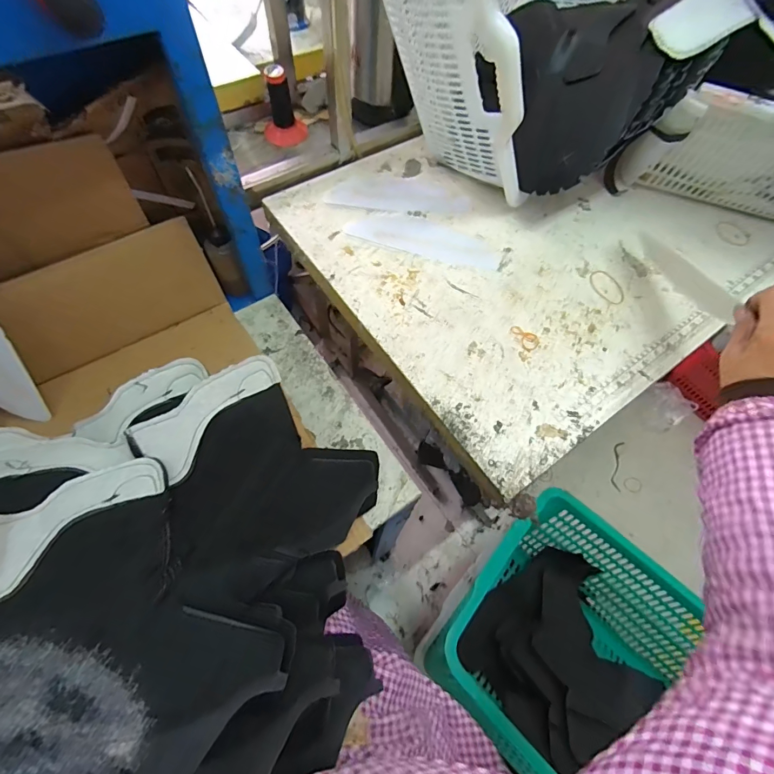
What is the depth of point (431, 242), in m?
0.576
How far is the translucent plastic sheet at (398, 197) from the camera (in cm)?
61.8
